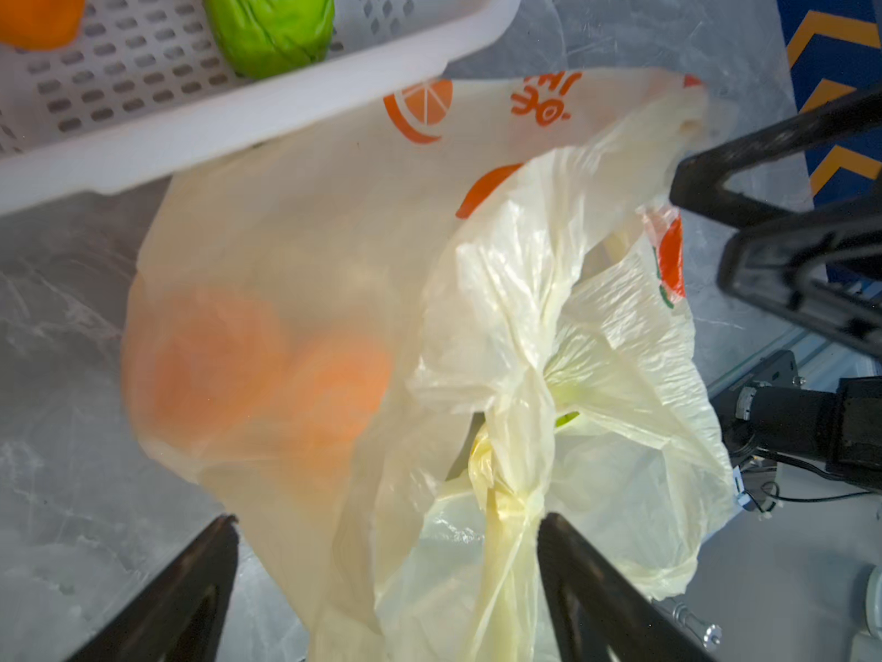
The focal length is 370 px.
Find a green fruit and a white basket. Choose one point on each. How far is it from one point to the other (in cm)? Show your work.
Green fruit: pixel (272, 35), depth ≈ 18.2 cm
White basket: pixel (3, 129), depth ≈ 16.6 cm
Difference in the image plane ≈ 12.7 cm
Depth difference = 18.2 - 16.6 = 1.6 cm
Total distance = √(difference in the image plane² + depth difference²) = √(12.7² + 1.6²) = 12.8 cm
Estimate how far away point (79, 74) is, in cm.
19.3
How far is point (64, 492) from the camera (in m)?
0.193
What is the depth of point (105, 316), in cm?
20.0
